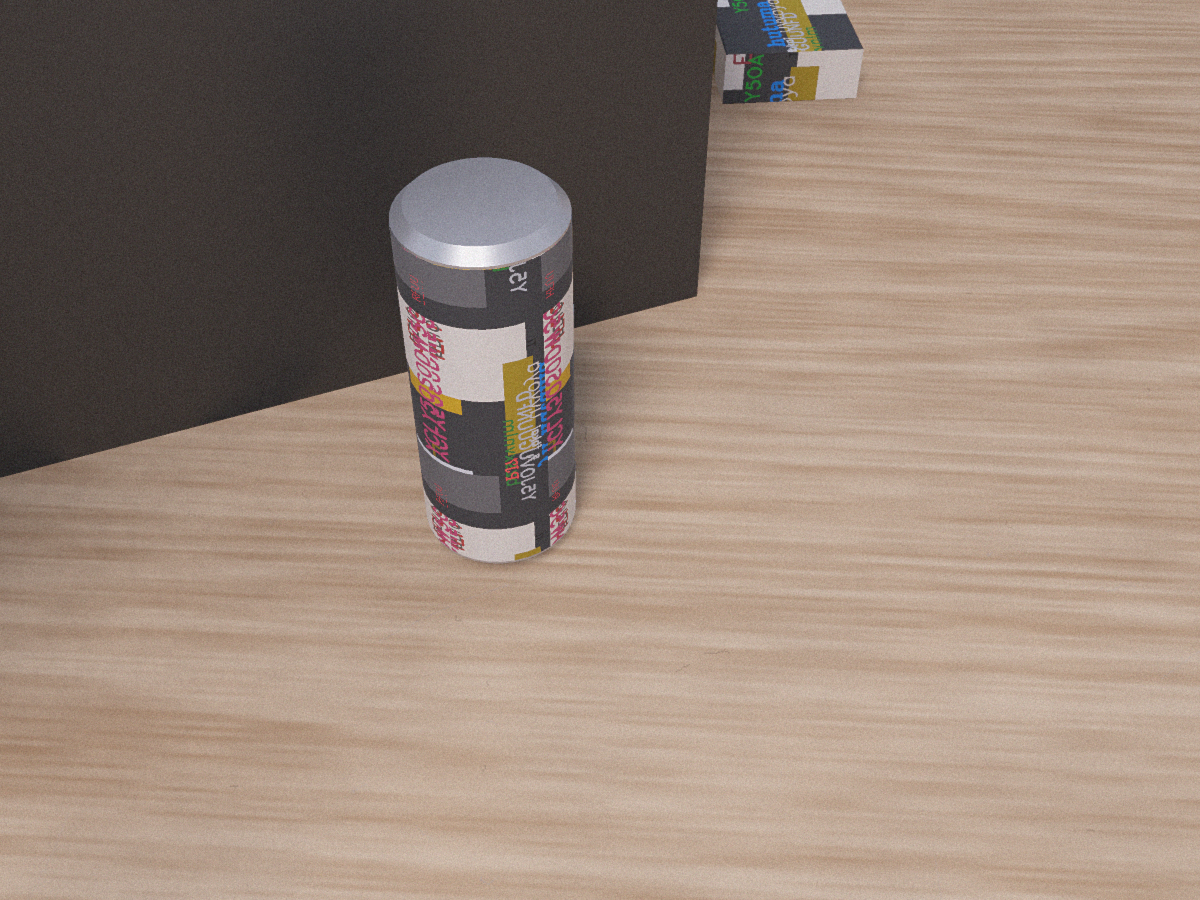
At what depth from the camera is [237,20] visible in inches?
16.18

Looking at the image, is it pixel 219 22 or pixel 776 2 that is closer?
pixel 219 22

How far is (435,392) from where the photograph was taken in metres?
0.41

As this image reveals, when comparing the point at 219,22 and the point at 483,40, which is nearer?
the point at 219,22

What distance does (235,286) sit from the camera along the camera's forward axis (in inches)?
18.68

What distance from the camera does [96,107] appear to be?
0.41 m

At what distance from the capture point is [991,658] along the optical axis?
0.43 meters

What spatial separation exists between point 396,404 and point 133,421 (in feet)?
0.32

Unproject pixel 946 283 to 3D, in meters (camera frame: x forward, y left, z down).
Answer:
(0.575, -0.150, -0.072)

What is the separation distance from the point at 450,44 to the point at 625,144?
84 mm

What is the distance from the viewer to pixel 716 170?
637mm

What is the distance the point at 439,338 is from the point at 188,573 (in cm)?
13.9

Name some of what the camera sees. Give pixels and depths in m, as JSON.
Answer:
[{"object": "box", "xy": [785, 51], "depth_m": 0.662}]

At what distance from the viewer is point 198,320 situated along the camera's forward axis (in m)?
0.48

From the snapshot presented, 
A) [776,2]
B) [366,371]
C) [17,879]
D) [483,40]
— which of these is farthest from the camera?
[776,2]

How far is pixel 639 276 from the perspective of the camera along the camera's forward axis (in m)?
0.55

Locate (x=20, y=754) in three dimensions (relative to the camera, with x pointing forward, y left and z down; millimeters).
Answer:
(407, 177, 93)

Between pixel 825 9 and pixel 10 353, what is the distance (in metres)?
0.44
